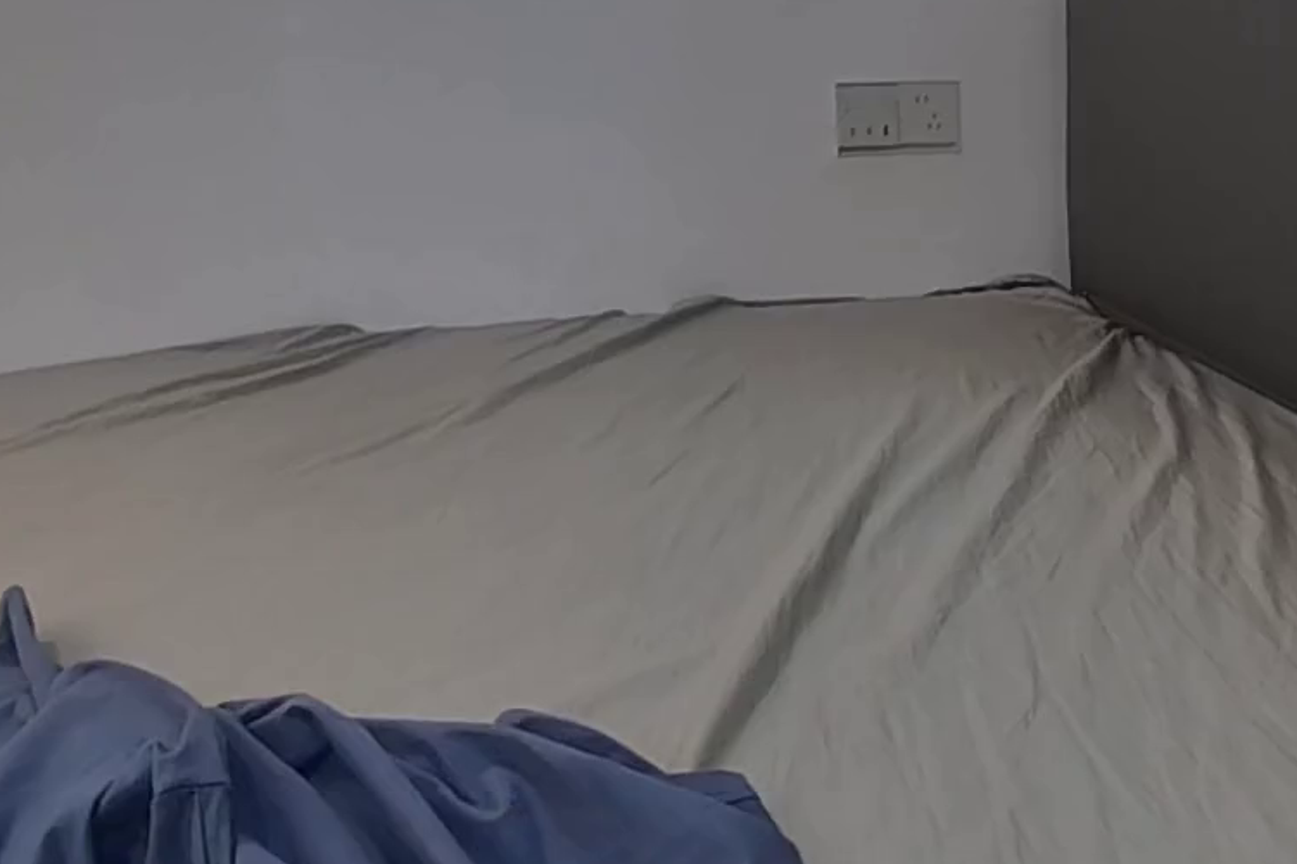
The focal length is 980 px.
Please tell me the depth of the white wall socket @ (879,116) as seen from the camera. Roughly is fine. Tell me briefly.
Looks like 1296 millimeters.
